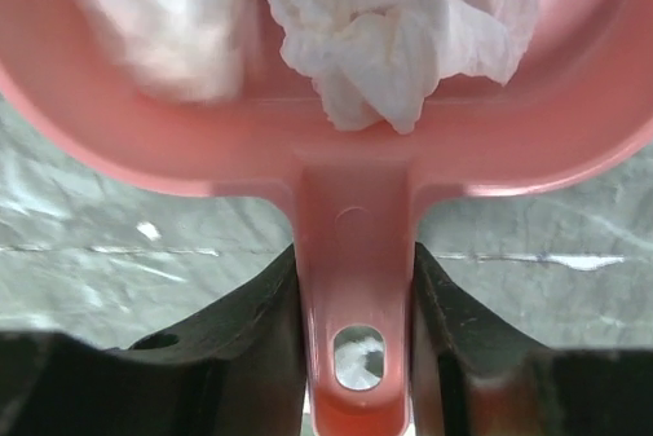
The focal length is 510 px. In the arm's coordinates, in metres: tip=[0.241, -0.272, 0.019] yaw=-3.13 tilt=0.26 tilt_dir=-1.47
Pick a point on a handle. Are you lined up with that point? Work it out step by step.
Handle: at (354, 307)
Spot straight below the gripper: (363, 252)
Gap right in the picture ≈ 0.000 m
Gap up in the picture ≈ 0.007 m, after correcting for the viewing angle (in raw pixels, the point is below the landing spot)
Picture right, in the arm's axes = (cos(yaw), sin(yaw)) = (cos(-3.13), sin(-3.13)) = (-1.000, -0.012)
Picture up, in the arm's axes = (-sin(yaw), cos(yaw)) = (0.012, -1.000)
Move = gap right × picture right + gap up × picture up = 0.000 × (-1.000, -0.012) + 0.007 × (0.012, -1.000) = (0.000, -0.007) m
New position = tip + move = (0.241, -0.272) + (0.000, -0.007) = (0.241, -0.279) m
Length of the move = √(0.000² + (-0.007)²) = 0.007 m
Lined up (within 0.02 m)? 0.007 < 0.02, so yes
